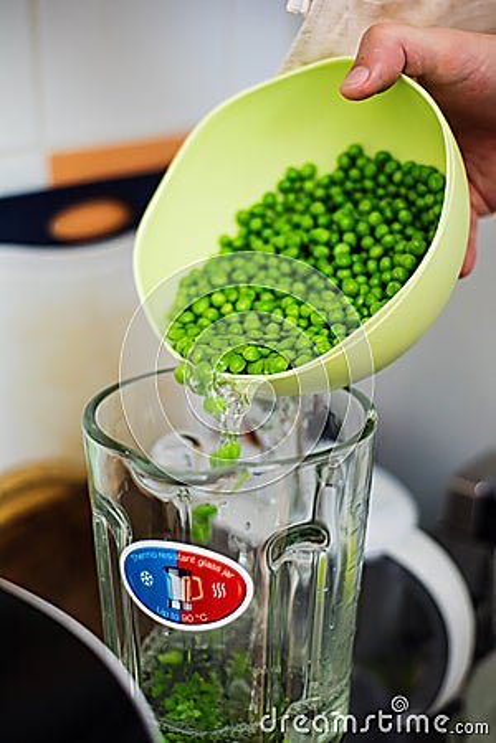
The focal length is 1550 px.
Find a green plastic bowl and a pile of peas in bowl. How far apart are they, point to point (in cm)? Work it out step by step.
Green plastic bowl: at (260, 164), depth ≈ 72.0 cm
Pile of peas in bowl: at (321, 253), depth ≈ 68.8 cm
Gap in the image plane ≈ 5.1 cm
Depth gap = 72.0 − 68.8 = 3.2 cm
Total distance = √(gap in the image plane² + depth gap²) = √(5.1² + 3.2²) = 6.0 cm
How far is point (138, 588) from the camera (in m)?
0.633
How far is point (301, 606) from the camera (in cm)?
66.0
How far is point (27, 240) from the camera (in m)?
0.867
